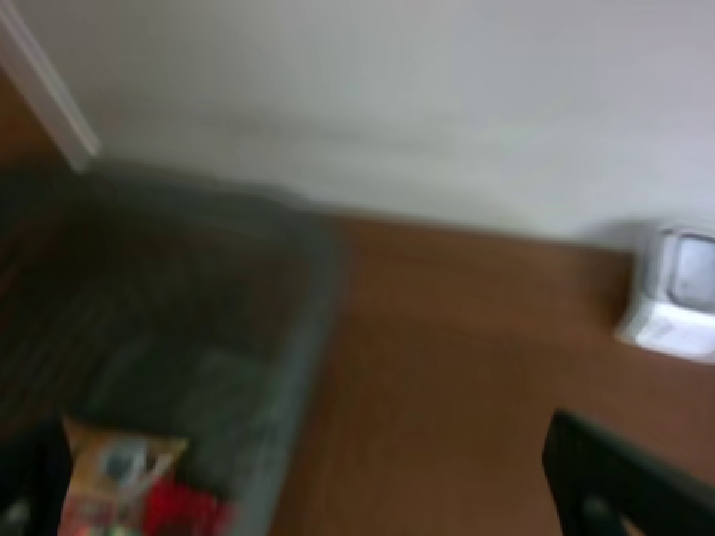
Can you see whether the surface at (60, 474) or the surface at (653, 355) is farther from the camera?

the surface at (653, 355)

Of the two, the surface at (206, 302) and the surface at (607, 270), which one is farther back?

the surface at (607, 270)

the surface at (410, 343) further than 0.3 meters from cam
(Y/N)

Y

